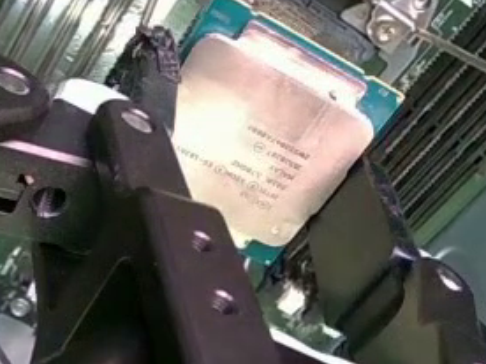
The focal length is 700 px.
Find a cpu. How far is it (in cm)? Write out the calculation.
Pixel: (268, 143)
Edge pixels: (181, 70), (340, 184)
Size in the image = √((340 - 181)² + (184 - 70)²) = 196 px
True size ≈ 4.4 cm
Depth = focal length × true size / size in the image = 700 × 4.4 / 196 = 15.7 cm
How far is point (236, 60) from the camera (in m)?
0.14
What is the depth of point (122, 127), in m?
0.11
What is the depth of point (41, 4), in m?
0.21
